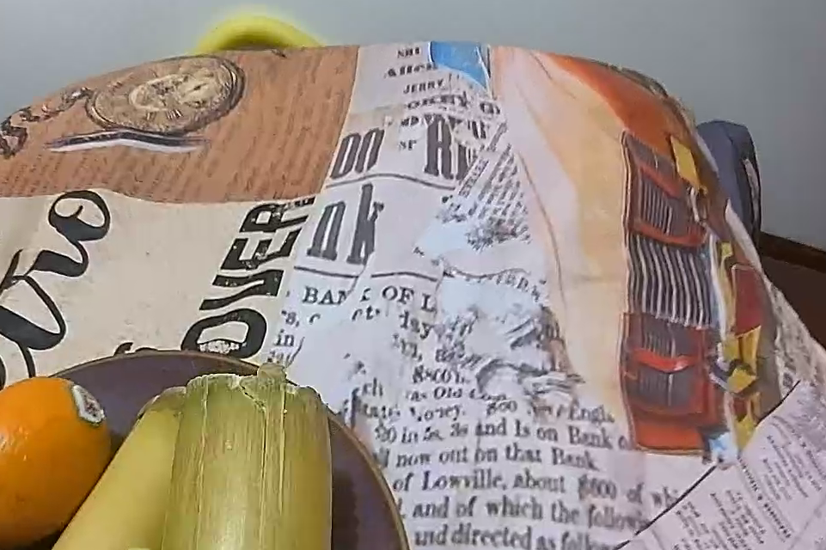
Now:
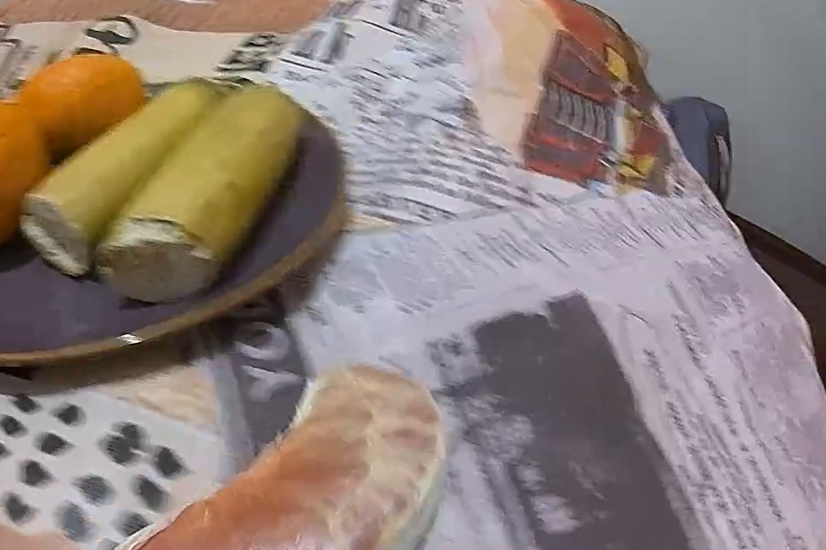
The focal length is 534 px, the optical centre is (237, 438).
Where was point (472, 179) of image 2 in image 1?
[570, 501]
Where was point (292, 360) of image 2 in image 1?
out of view
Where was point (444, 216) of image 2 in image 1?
out of view
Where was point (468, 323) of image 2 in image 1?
out of view
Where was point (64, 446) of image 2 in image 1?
out of view
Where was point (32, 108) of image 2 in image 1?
out of view
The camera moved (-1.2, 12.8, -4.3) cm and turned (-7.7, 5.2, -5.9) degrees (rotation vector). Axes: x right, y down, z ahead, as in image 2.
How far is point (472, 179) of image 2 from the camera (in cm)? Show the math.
Match in image 1: (570, 501)
Lens distortion: too large to triangulate
Depth ≈ 20.4 cm
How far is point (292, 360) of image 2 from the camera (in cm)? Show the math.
Match in image 1: out of view, so can't triangulate
Depth ≈ 16.4 cm
